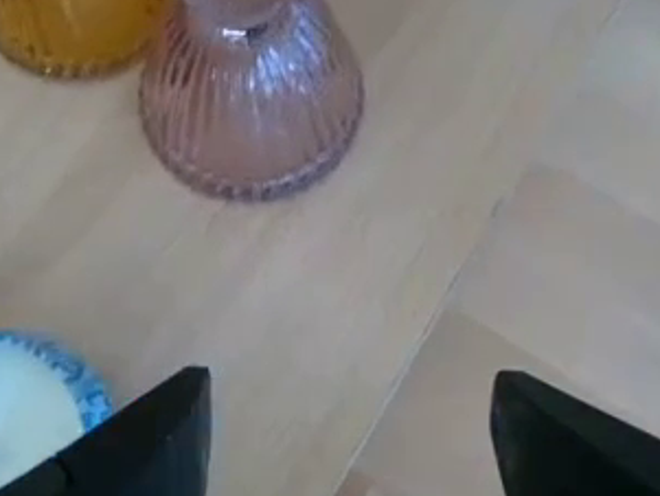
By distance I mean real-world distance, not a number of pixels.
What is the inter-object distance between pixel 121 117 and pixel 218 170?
0.040 metres

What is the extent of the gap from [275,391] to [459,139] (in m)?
0.095

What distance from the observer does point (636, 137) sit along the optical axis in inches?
15.26

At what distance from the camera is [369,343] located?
20.7 centimetres

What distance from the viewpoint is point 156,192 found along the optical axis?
0.706 ft

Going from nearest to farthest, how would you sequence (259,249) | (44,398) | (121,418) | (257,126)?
(121,418) < (44,398) < (257,126) < (259,249)

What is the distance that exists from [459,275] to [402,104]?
0.057 m

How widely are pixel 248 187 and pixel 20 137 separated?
74 mm

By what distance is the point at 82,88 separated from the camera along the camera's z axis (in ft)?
0.730

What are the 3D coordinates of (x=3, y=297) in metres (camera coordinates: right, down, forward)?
(-0.097, 0.015, 0.205)

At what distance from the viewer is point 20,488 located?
65 millimetres

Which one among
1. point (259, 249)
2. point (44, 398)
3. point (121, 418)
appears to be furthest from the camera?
point (259, 249)

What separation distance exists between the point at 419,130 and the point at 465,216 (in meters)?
0.030

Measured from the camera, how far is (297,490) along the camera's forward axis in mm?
195

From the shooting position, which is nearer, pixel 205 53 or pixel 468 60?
pixel 205 53

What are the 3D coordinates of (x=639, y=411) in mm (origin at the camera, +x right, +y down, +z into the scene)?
(151, 80, 352)

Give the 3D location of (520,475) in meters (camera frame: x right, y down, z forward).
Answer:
(0.025, 0.030, 0.094)

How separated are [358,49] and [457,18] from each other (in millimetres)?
34

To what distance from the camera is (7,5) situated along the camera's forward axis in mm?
206

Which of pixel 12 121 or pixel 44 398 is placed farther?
pixel 12 121

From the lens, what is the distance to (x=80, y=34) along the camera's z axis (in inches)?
8.32

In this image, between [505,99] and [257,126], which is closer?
[257,126]

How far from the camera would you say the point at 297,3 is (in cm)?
17.7
